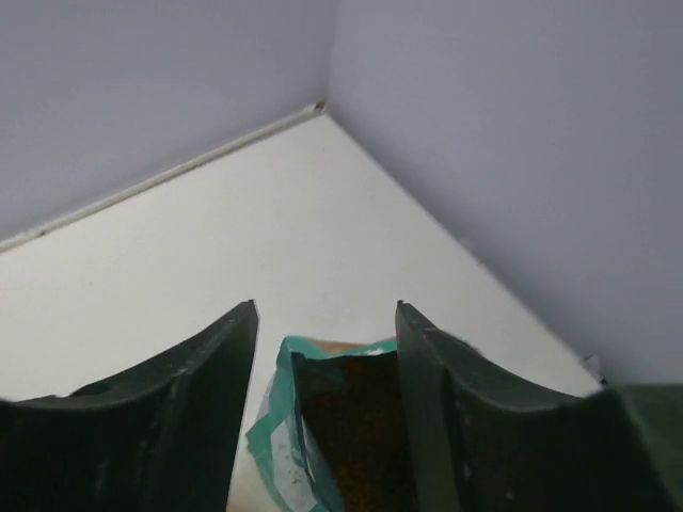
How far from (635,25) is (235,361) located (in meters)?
0.507

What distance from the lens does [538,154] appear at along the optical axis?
0.557 meters

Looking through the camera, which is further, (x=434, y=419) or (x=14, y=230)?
(x=14, y=230)

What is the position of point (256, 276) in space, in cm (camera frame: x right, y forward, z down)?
(-12.6, 60.3, 2.3)

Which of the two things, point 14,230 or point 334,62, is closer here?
point 14,230

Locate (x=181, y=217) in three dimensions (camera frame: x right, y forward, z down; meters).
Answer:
(-0.246, 0.632, -0.067)

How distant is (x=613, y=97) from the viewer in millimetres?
458

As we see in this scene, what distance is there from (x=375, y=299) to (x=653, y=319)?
37.7 cm

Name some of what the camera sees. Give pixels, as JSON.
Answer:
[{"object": "bag", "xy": [272, 437]}]

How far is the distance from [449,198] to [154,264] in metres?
0.479

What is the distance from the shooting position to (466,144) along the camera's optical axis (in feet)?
2.080

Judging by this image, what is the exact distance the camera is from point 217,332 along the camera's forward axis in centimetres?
11.4

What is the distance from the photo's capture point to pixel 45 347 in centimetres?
50.6

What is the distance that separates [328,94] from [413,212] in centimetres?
30.2

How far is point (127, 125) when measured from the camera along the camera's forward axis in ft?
1.871

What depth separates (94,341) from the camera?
0.519m

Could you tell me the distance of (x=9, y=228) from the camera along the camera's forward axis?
0.561 meters

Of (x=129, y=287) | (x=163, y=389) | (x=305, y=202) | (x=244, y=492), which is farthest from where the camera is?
(x=305, y=202)
